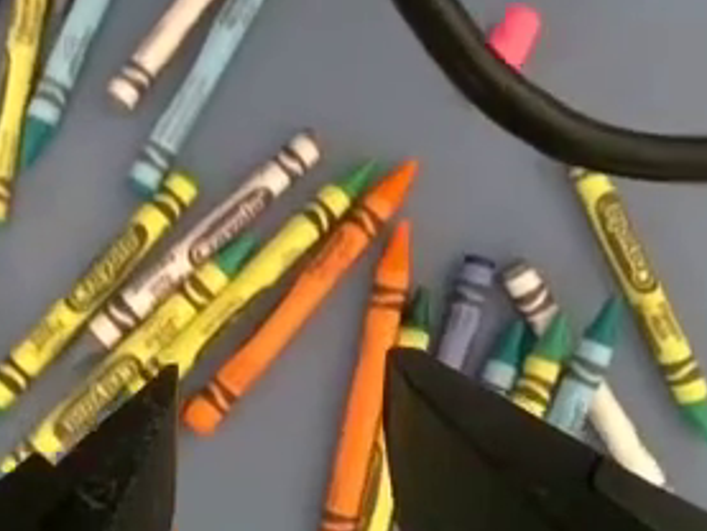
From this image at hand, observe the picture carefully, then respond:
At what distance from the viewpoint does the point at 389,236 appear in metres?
0.233

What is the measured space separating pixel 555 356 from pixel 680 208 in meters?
0.061

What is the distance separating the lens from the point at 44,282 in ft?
0.691

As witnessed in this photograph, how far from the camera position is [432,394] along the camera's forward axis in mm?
93

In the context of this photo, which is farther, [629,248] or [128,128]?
[629,248]

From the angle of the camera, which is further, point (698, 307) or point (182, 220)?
point (698, 307)

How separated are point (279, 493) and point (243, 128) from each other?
0.324 ft

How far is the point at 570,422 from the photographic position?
22.6 centimetres

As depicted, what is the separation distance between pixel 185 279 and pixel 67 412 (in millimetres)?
46

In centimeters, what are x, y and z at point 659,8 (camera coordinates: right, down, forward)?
(8.6, -7.4, 25.7)

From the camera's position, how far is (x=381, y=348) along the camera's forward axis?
0.224 meters

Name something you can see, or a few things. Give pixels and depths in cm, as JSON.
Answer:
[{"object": "orange crayon", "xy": [294, 297], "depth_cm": 22.0}]

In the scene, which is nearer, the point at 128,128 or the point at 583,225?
the point at 128,128

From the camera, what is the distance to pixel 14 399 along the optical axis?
0.676ft

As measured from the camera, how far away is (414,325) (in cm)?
22.7

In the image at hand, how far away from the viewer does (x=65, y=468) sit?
0.067 meters

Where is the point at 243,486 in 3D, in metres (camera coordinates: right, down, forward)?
(-0.030, 0.058, 0.219)

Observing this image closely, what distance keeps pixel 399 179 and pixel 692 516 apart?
0.165m
